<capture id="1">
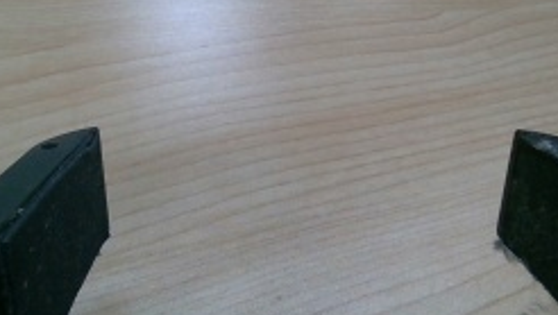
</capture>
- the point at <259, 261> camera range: 127 mm.
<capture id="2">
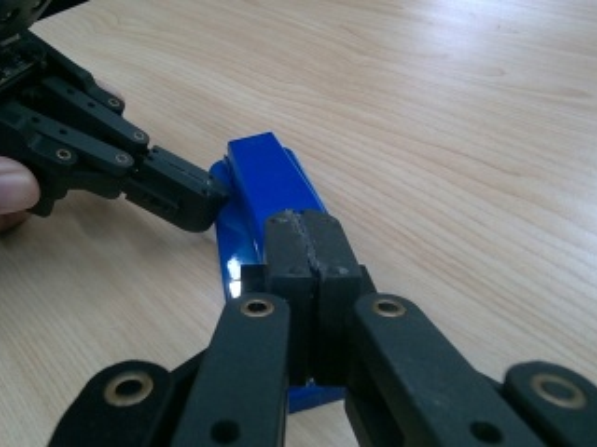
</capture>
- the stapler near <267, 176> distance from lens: 170 mm.
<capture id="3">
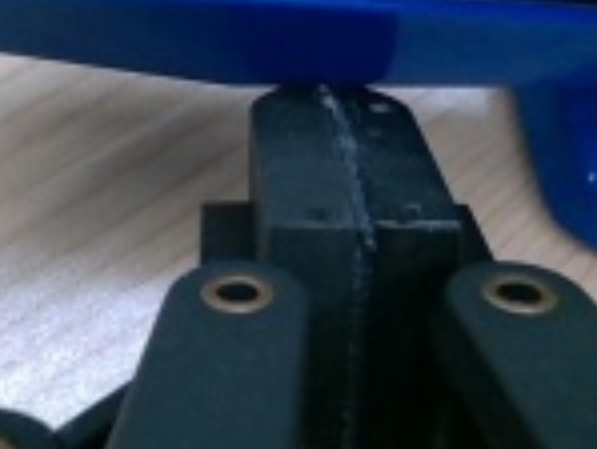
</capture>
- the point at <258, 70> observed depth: 84 mm.
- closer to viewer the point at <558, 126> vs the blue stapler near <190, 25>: The blue stapler near <190, 25>.
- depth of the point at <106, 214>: 110 mm.
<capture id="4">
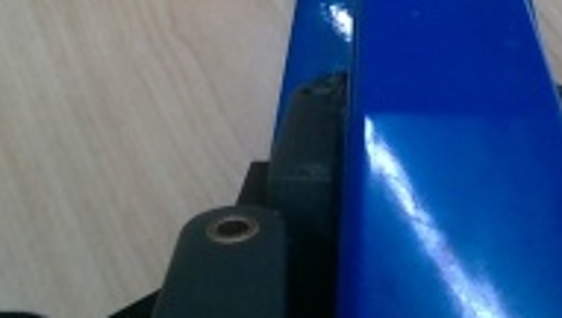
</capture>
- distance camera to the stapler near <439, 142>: 73 mm.
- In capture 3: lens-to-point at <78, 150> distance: 113 mm.
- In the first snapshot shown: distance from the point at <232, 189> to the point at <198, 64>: 55 mm.
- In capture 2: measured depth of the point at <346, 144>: 242 mm.
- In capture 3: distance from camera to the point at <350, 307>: 67 mm.
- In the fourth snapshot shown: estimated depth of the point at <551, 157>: 70 mm.
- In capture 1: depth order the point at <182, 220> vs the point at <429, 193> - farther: The point at <429, 193>.
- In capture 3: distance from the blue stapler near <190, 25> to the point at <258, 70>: 10 mm.
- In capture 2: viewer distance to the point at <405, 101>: 267 mm.
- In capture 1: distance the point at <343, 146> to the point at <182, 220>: 59 mm.
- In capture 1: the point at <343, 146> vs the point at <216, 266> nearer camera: The point at <216, 266>.
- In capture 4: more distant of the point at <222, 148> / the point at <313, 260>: The point at <222, 148>.
